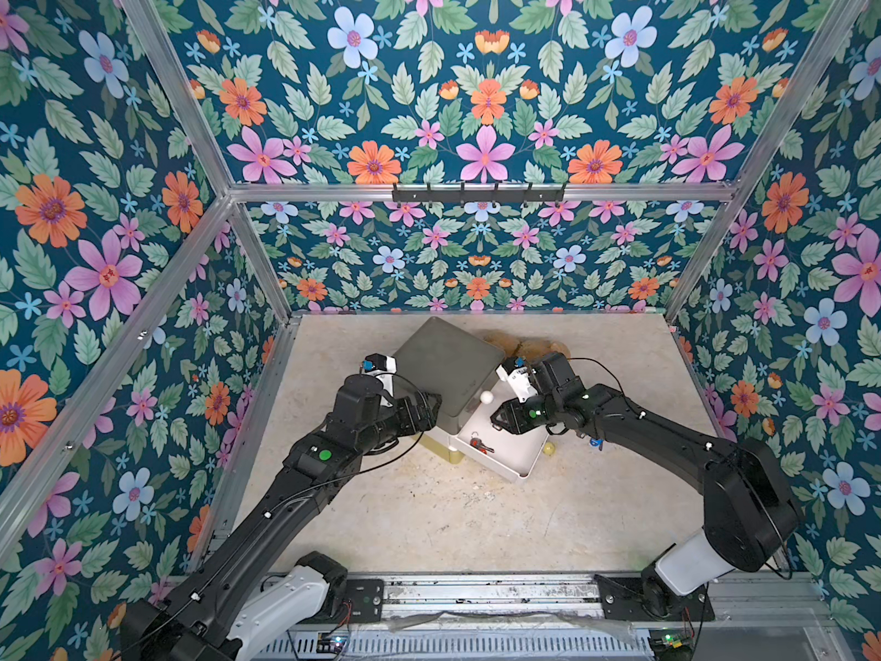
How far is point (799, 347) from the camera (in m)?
0.811
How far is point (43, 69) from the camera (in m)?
0.554
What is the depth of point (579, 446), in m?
0.957
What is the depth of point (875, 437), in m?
0.664
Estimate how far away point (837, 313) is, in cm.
72.6
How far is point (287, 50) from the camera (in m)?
0.745
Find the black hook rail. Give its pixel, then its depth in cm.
(429, 194), 94.0 cm
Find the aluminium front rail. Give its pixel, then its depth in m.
(440, 615), 0.740 m
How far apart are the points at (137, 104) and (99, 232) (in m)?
0.253
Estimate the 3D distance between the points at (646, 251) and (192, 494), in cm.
125.7
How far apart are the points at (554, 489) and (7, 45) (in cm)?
111.5
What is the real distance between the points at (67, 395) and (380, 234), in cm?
70.6
